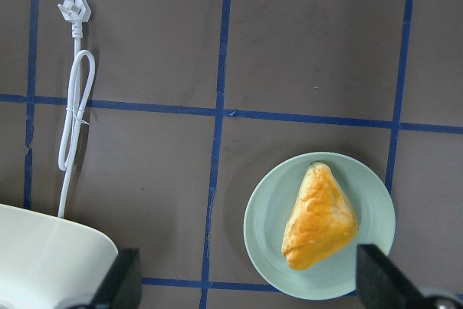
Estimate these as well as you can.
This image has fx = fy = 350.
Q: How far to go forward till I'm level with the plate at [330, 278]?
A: About 308 millimeters.
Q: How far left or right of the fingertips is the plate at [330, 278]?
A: About 138 millimeters to the right, I think.
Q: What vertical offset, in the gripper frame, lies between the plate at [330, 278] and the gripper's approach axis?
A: Move 181 millimeters down.
